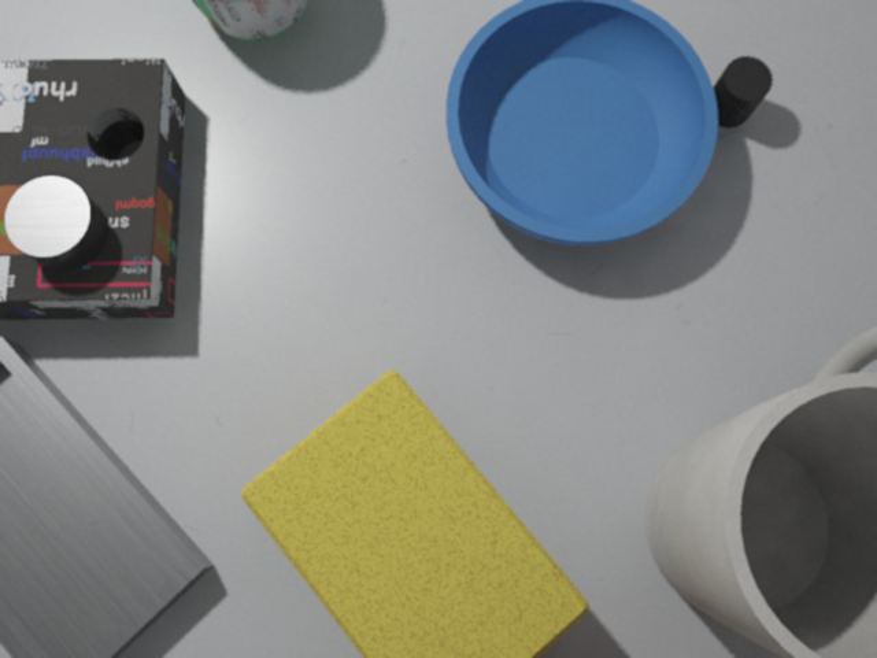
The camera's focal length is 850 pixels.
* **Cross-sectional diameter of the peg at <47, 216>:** 1.2 inches
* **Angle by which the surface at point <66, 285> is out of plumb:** 90 degrees
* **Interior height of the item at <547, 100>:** 0.9 inches
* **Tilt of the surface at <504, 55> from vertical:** 38 degrees
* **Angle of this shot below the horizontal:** 78 degrees
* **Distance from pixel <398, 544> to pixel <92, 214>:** 6.4 inches
